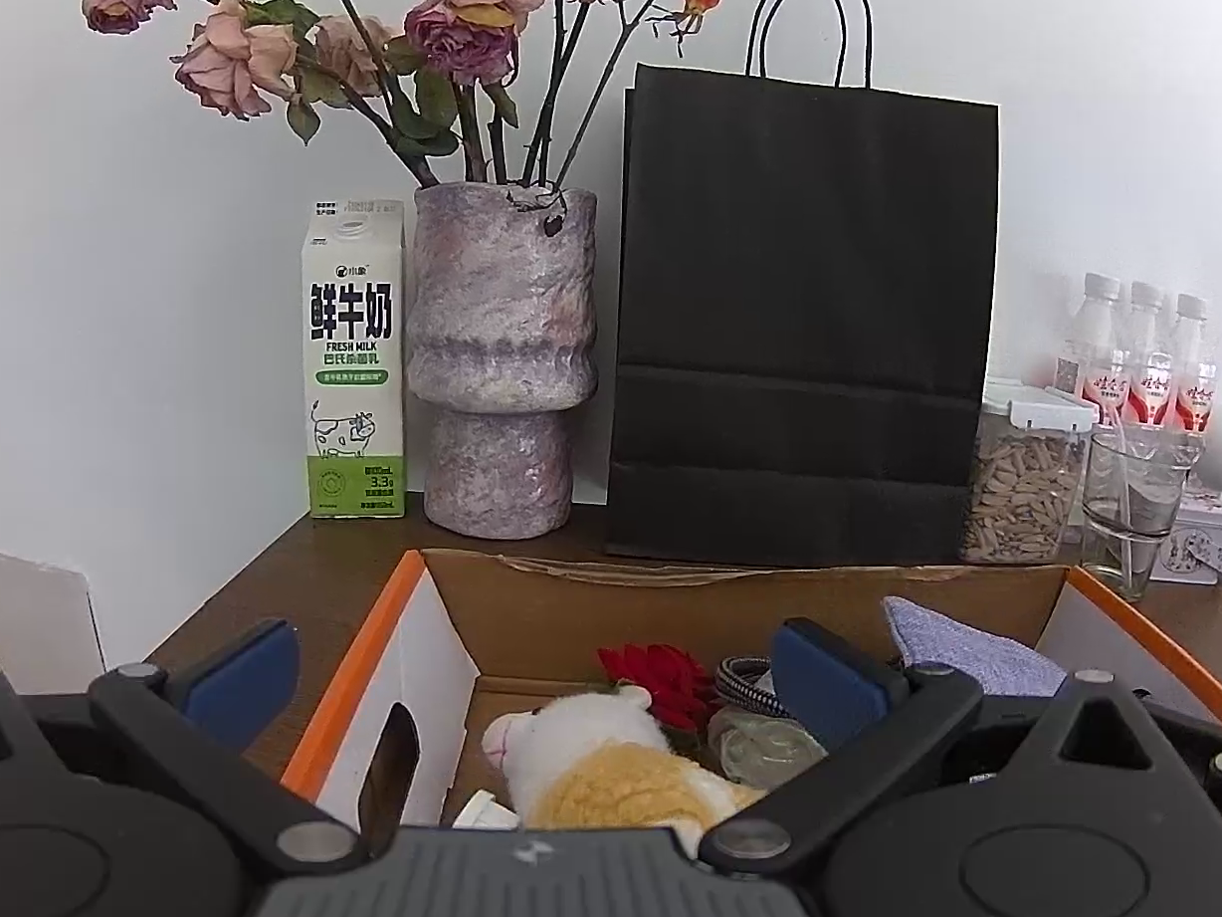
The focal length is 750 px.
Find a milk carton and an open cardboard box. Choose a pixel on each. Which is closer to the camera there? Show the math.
Milk carton: pixel (356, 363), depth ≈ 52.6 cm
Open cardboard box: pixel (642, 601), depth ≈ 32.6 cm
Depths: 32.6 < 52.6
Closer: open cardboard box
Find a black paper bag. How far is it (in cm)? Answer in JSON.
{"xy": [800, 332], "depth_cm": 46.5}
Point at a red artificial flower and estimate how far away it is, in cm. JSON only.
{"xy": [658, 671], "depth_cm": 28.5}
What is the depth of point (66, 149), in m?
0.613
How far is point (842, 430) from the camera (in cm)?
47.2
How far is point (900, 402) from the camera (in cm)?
45.9
